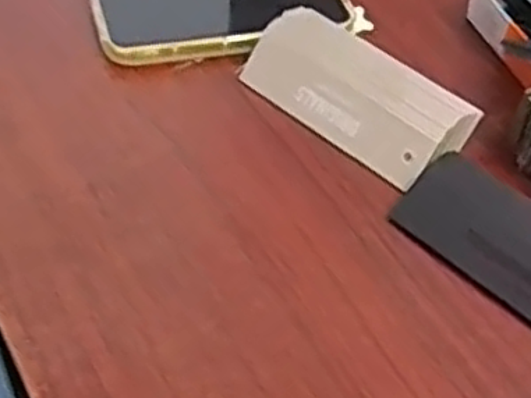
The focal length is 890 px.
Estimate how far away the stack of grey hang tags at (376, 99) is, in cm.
48.5
